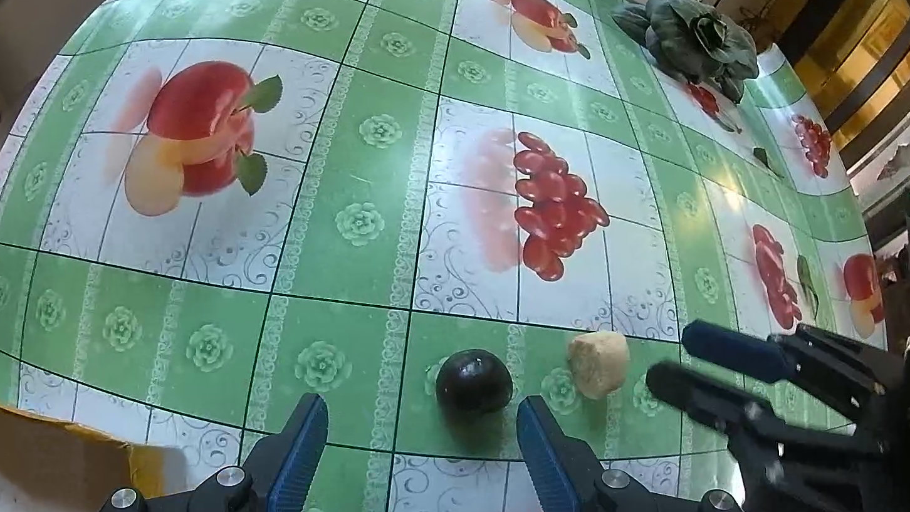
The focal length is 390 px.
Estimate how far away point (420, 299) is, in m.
0.165
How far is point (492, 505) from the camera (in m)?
0.139
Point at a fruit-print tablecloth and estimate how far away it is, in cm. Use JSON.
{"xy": [325, 252], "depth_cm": 16.7}
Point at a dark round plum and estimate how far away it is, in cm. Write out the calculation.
Location: (474, 386)
Edge pixels: (435, 397), (508, 370)
Apparent span = √((508 - 435)² + (397 - 370)²) = 78 px
True span ≈ 2.9 cm
Depth = focal length · true span / apparent span = 390 · 2.9 / 78 = 14.5 cm
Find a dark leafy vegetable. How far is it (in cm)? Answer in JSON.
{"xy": [695, 36], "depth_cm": 23.6}
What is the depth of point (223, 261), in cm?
15.8
